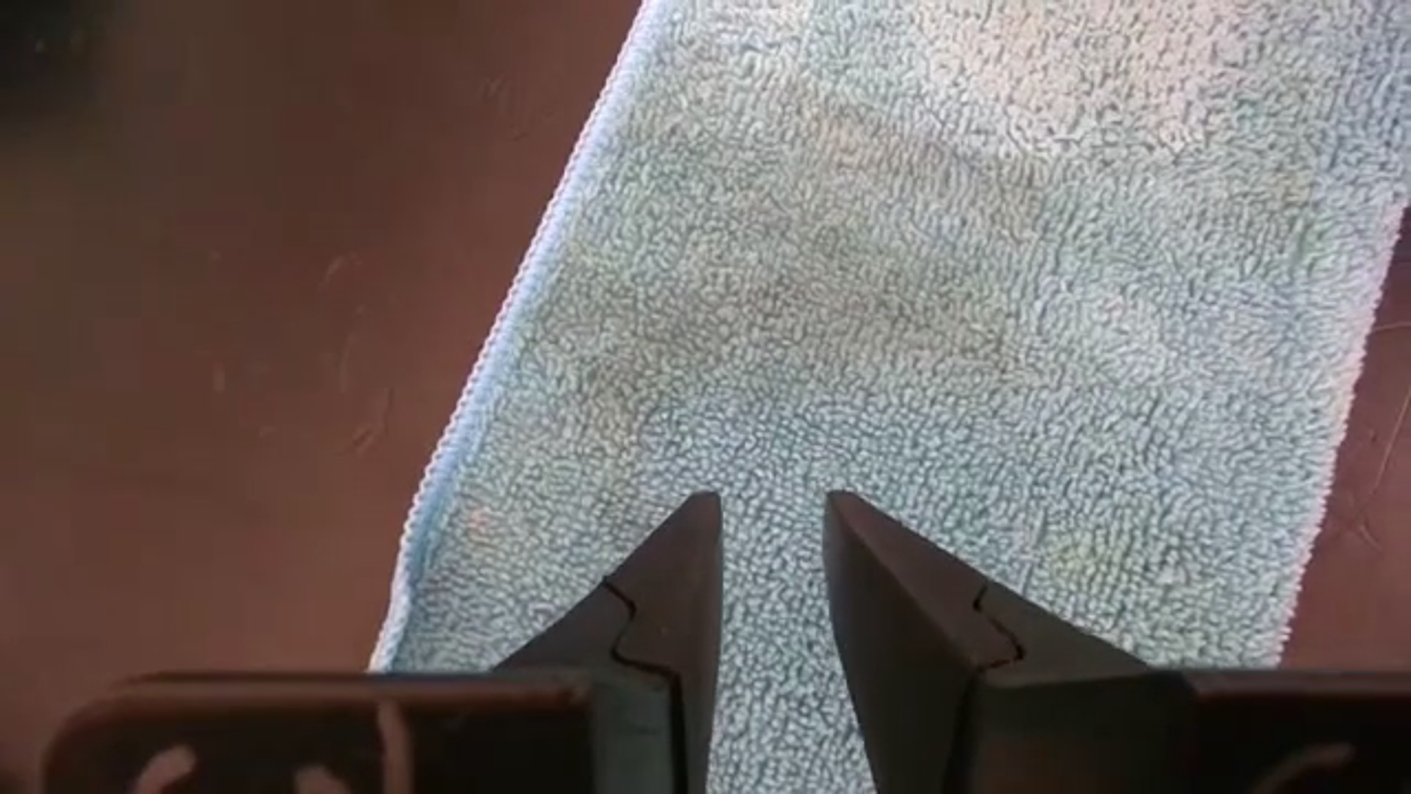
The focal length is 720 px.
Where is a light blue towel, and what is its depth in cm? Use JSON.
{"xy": [957, 261], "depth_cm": 14.0}
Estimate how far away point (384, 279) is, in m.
0.14
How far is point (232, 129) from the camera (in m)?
0.14
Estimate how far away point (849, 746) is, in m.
0.12
